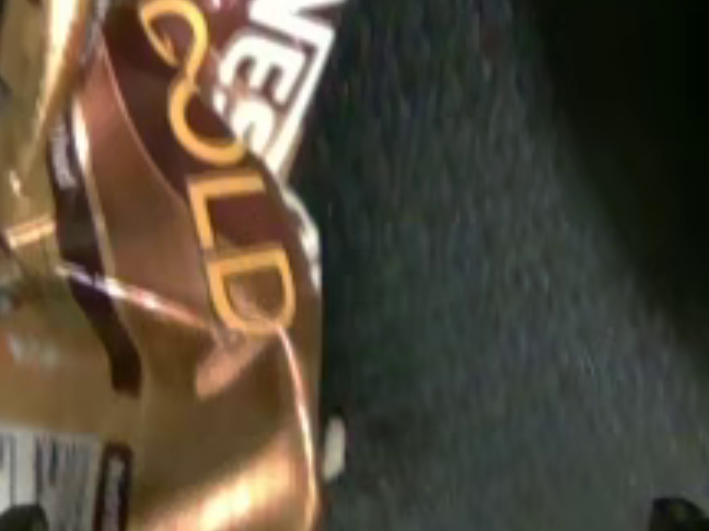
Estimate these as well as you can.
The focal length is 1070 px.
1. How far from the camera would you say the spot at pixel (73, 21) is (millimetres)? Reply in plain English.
In camera coordinates, the spot at pixel (73, 21) has a depth of 81mm.
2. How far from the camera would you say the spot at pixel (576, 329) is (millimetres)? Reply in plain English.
In camera coordinates, the spot at pixel (576, 329) has a depth of 116mm.
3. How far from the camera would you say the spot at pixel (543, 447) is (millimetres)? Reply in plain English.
In camera coordinates, the spot at pixel (543, 447) has a depth of 119mm.
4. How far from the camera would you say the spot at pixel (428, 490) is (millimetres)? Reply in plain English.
In camera coordinates, the spot at pixel (428, 490) has a depth of 120mm.
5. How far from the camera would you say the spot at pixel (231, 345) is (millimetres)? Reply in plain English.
In camera coordinates, the spot at pixel (231, 345) has a depth of 92mm.
